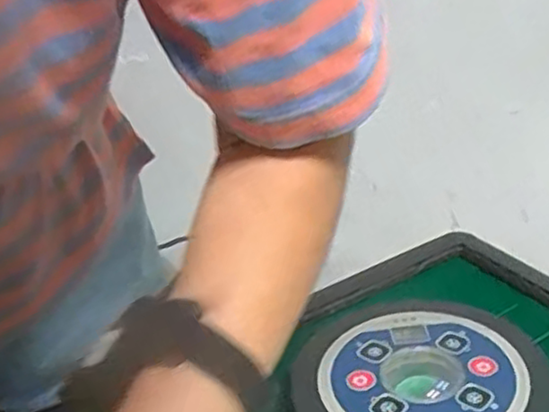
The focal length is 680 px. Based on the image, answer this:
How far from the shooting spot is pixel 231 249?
1.142ft

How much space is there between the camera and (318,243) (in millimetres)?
371

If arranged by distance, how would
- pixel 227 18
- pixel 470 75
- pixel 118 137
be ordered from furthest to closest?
pixel 470 75 → pixel 118 137 → pixel 227 18

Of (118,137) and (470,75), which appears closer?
(118,137)

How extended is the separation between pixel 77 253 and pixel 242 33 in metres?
0.272

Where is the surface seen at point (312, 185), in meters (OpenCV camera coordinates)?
(0.021, -0.010, 0.364)

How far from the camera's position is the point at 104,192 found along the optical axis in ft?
1.722

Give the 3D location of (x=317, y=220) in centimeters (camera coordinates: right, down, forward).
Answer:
(2.4, 0.8, 36.8)

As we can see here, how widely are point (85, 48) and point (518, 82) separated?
0.711m

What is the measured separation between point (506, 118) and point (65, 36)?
2.414ft

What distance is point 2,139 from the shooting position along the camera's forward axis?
31.5 centimetres

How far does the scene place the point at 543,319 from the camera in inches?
23.26

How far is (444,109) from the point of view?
3.089 feet

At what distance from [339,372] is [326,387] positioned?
0.69 inches

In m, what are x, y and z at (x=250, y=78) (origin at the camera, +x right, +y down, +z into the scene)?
(-0.009, -0.057, 0.320)

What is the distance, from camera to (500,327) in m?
0.525

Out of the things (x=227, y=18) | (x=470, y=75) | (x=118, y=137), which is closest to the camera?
(x=227, y=18)

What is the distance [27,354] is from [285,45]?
360 millimetres

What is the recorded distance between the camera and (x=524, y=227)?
0.972m

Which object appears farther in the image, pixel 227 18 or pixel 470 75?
pixel 470 75

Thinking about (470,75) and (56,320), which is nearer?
(56,320)

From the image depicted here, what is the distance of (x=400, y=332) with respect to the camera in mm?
538

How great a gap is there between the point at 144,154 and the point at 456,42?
1.723ft
